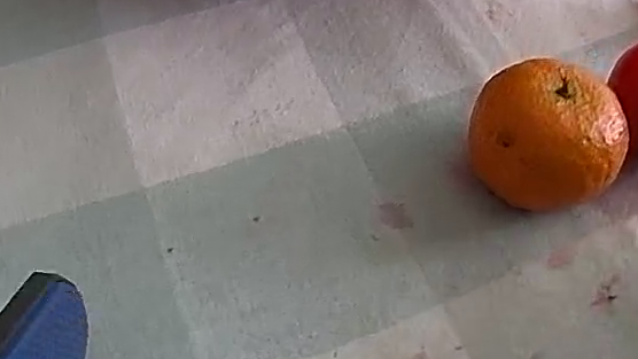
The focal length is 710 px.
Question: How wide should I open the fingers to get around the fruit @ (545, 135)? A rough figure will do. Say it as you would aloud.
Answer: four centimetres

